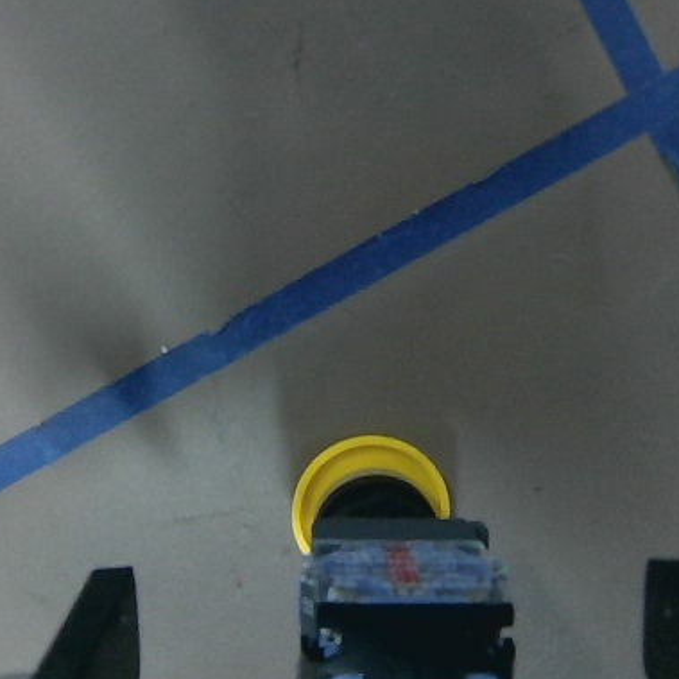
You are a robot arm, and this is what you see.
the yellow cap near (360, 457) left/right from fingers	left: 0.003 m
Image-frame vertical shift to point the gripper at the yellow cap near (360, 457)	up
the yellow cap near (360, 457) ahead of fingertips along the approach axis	0.043 m
